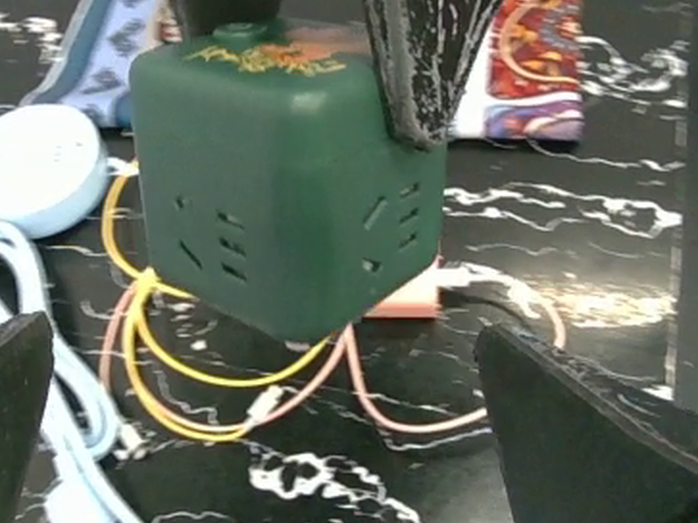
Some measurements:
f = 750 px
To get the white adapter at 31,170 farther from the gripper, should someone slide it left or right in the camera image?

left

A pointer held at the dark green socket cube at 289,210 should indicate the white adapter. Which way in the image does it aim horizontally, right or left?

left

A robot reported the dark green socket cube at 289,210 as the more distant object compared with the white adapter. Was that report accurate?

no

